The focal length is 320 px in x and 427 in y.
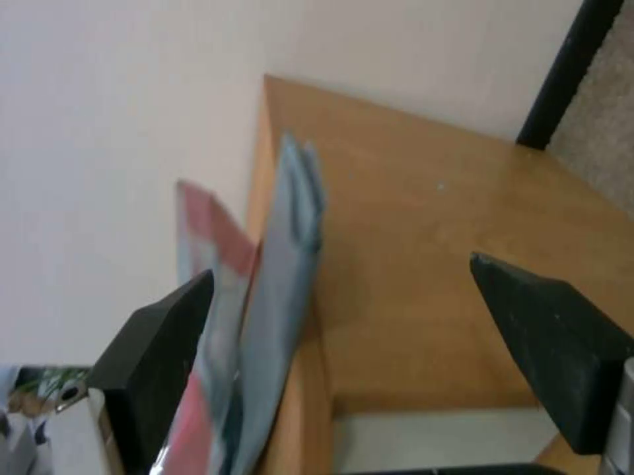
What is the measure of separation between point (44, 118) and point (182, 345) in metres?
0.381

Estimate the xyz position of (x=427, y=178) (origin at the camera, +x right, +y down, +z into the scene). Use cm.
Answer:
(10.4, -4.3, 30.5)

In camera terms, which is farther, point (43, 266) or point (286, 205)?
point (43, 266)

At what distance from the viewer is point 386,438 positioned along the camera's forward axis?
0.503 feet

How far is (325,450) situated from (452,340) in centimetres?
8.5

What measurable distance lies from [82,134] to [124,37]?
0.102 meters

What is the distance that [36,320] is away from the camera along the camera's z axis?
460mm

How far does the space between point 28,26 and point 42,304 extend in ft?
0.952

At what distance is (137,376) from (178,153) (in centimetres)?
36.4

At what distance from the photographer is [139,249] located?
1.465 ft

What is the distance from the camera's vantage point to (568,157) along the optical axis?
1.553 ft

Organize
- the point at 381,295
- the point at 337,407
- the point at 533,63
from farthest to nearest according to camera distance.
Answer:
1. the point at 533,63
2. the point at 381,295
3. the point at 337,407

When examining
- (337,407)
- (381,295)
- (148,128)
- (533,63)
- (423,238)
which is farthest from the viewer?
(533,63)

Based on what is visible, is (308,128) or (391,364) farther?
(308,128)

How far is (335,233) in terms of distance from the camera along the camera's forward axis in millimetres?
204

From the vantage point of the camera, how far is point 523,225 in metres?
0.294

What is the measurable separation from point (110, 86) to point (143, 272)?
0.203 m

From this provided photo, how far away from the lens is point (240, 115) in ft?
1.296

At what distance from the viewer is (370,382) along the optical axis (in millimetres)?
137

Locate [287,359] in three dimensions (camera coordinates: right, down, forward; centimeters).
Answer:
(-1.4, 3.9, 13.8)

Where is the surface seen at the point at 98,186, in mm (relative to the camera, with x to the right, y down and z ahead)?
(-276, -49, 394)

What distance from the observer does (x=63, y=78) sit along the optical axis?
33.5cm
